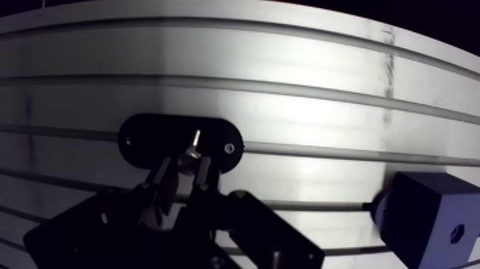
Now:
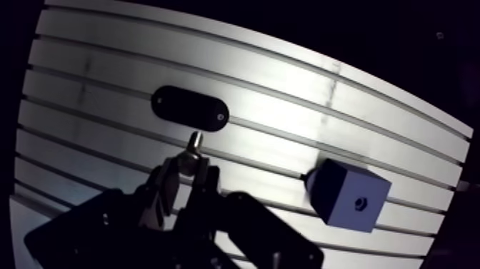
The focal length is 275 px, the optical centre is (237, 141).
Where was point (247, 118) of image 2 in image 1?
[272, 139]
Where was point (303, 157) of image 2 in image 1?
[365, 178]
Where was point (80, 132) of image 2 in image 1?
[42, 201]
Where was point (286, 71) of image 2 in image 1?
[319, 54]
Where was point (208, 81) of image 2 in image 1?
[200, 93]
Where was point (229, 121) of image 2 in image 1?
[246, 151]
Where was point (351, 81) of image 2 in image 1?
[409, 53]
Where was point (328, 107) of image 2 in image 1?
[388, 97]
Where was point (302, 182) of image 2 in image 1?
[367, 213]
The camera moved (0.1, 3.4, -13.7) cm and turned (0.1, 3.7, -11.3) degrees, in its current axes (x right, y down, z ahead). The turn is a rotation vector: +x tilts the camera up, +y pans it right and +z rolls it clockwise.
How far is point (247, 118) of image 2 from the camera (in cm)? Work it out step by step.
Match in image 1: (272, 139)
Lens distortion: small
Without the rotation = (272, 139) rotated by (-0.1, -3.7, 11.3) degrees = (254, 145)
Shift in y = 145 - 118 = 27 px
Pixels from centre = 145 - 141 = 4 px
Depth = (focal length * move down - pixels from centre * move ahead) / shift = (275 * 3.4 - 4 * (-13.7)) / 27 = (935 - (-54.8)) / 27 = 989.8 / 27 = 36.7 cm
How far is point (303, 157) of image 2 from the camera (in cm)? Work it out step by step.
Match in image 1: (365, 178)
Lens distortion: too large to triangulate
Depth by eye ~ 37.5 cm
